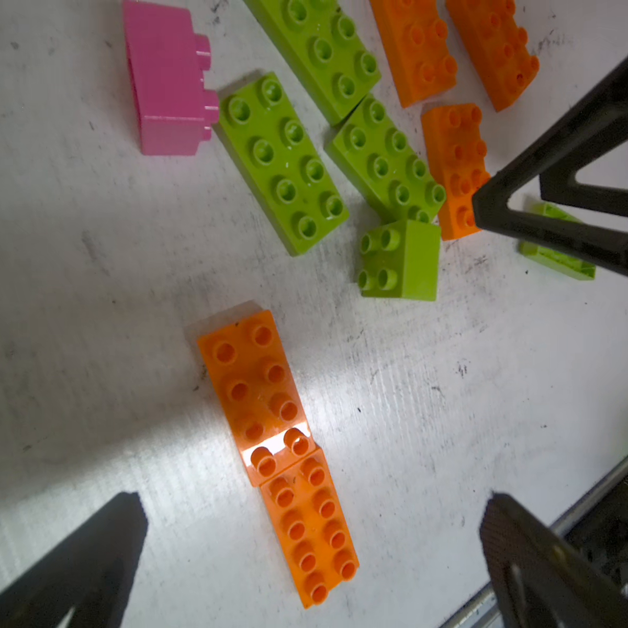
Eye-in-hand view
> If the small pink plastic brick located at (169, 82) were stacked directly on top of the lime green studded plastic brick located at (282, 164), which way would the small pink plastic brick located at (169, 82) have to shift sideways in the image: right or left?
Right
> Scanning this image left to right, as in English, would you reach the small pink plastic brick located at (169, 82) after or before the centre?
Before
